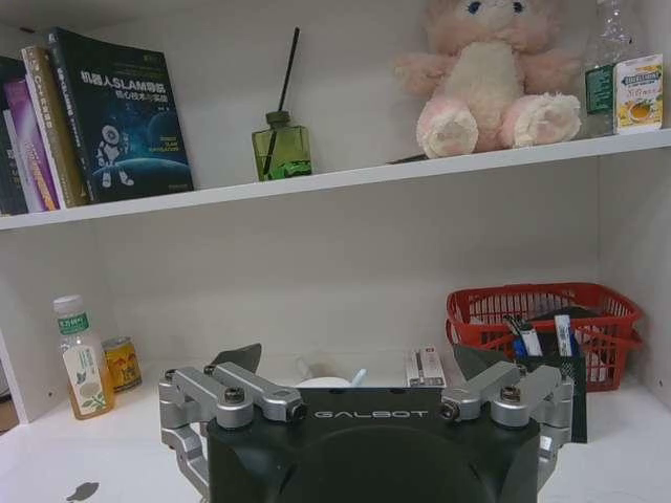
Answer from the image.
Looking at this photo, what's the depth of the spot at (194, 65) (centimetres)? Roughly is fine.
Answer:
74 centimetres
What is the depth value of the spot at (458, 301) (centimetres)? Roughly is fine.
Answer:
72 centimetres
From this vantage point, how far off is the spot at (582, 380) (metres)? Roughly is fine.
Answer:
0.45 metres
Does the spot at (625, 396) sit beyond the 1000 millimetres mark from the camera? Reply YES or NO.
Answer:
NO
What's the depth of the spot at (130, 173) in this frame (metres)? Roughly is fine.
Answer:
0.67 metres
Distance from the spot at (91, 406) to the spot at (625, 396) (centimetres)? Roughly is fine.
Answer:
80 centimetres
